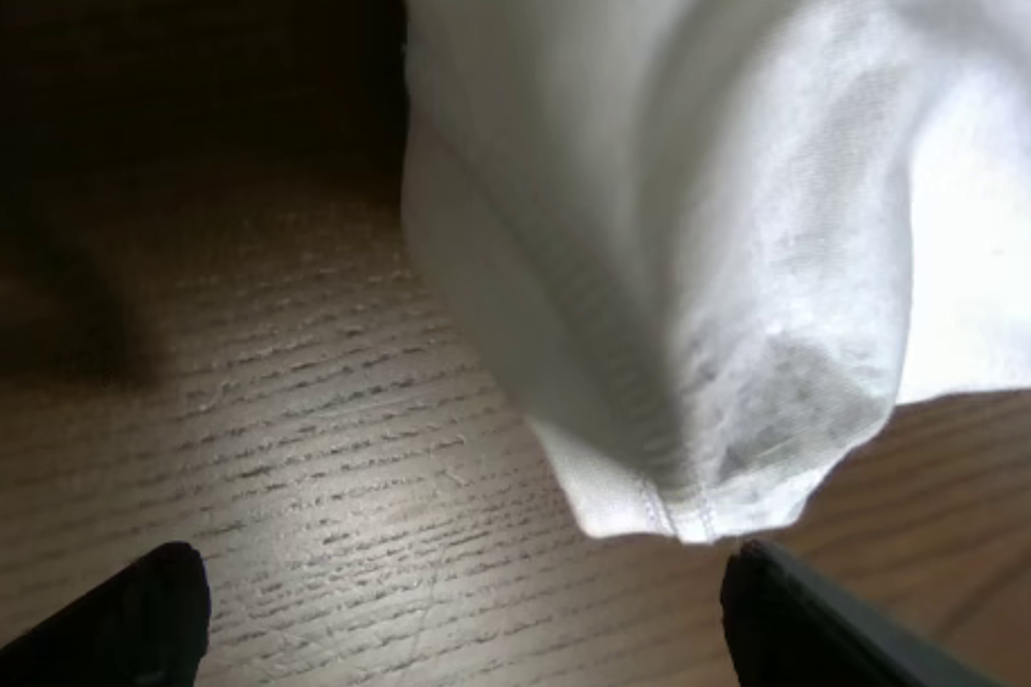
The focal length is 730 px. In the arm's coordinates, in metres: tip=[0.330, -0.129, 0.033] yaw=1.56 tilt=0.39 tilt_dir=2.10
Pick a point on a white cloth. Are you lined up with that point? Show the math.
White cloth: pixel (795, 165)
Where the gripper would land: (384, 441)
Offset right in the picture ≈ 0.052 m
Offset up in the picture ≈ 0.053 m
Picture right, in the arm's axes = (cos(yaw), sin(yaw)) = (cos(1.56), sin(1.56)) = (0.011, 1.000)
Picture up, in the arm's axes = (-sin(yaw), cos(yaw)) = (-1.000, 0.011)
Move = offset right × picture right + offset up × picture up = 0.052 × (0.011, 1.000) + 0.053 × (-1.000, 0.011) = (-0.052, 0.053) m
New position = tip + move = (0.330, -0.129) + (-0.052, 0.053) = (0.278, -0.076) m
Distance to move = √((-0.052)² + 0.053²) = 0.074 m
Lined up (within 0.02 m)? 0.074 ≥ 0.02, so no
